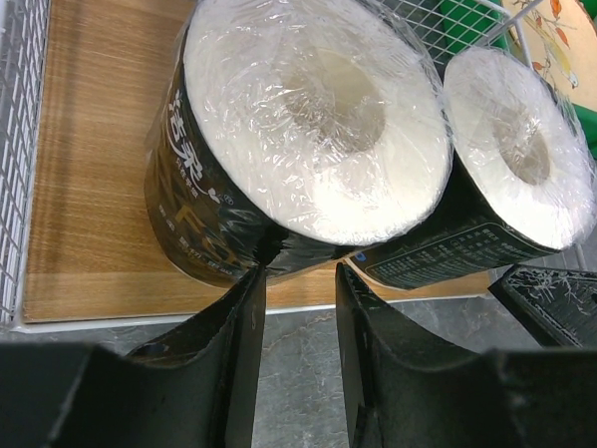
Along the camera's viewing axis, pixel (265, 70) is 11.6 centimeters out.
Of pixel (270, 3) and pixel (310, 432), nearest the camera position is pixel (270, 3).
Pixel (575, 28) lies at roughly 46.6 centimeters from the camera.
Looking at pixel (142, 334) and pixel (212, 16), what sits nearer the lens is pixel (212, 16).
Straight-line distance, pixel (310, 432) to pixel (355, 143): 16.4 centimeters.
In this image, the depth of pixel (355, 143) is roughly 12.5 centimeters.
